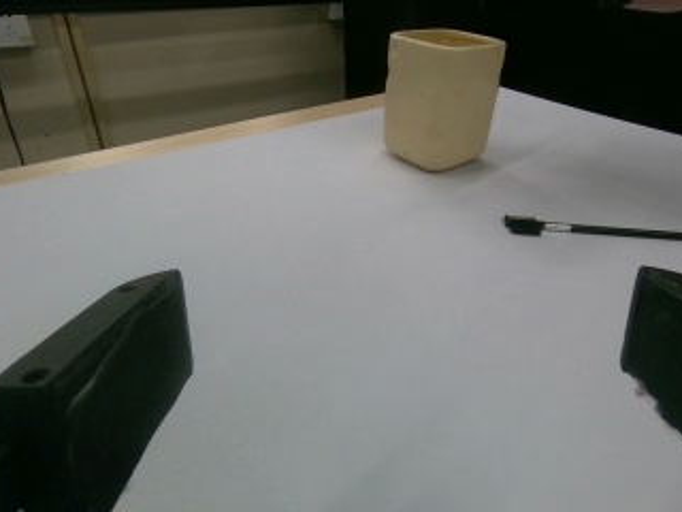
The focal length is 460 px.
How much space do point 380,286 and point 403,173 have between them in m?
0.172

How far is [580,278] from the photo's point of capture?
297 millimetres

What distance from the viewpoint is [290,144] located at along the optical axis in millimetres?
479

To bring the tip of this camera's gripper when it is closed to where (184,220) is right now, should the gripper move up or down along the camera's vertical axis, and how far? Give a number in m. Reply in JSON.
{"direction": "up", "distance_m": 0.033}

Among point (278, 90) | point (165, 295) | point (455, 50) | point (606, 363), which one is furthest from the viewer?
point (278, 90)

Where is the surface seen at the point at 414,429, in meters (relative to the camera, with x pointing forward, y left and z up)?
(0.201, -0.032, -0.076)

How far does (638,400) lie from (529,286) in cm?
9.2

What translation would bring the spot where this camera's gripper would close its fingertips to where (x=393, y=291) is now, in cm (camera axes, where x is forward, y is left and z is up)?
(16.9, -1.8, -1.4)

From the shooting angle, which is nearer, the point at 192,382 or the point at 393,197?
the point at 192,382

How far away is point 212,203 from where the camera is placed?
36.8cm

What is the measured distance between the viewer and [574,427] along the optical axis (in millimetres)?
202

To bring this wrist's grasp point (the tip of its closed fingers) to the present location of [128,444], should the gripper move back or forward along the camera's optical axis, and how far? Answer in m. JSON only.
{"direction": "back", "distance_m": 0.042}

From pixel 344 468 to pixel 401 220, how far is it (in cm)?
20.6

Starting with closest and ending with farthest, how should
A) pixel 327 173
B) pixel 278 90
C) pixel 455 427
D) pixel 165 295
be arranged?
pixel 165 295
pixel 455 427
pixel 327 173
pixel 278 90

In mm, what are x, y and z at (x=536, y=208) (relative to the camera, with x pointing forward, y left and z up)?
(377, -162, 40)

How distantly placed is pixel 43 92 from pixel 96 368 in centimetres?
149.8

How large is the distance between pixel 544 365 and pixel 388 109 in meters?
0.280

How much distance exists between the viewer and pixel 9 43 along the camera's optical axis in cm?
116.9

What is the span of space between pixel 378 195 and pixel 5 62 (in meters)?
1.257

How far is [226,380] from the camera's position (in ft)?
0.729

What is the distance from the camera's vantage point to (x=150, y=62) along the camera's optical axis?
4.673ft

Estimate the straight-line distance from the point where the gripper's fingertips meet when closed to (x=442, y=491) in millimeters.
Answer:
109

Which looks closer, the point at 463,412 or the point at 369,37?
the point at 463,412

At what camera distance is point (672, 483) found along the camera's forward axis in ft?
0.592

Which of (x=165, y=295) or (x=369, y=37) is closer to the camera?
(x=165, y=295)

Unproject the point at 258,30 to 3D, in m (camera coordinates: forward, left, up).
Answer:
(1.600, 0.281, 0.774)

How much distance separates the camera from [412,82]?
394 mm
